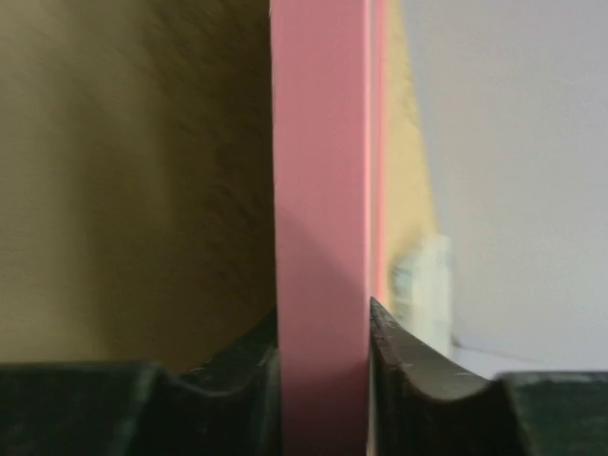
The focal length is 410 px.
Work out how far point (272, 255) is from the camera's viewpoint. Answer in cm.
approx. 27.9 centimetres

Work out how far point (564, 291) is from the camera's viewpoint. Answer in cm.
approx. 69.1 centimetres

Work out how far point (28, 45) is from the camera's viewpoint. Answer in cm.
approx. 14.8 centimetres

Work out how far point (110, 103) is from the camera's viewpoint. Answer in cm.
approx. 17.5 centimetres

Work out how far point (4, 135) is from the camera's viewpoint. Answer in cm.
approx. 14.3 centimetres

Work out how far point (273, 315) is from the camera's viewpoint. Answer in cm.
approx. 11.8 centimetres

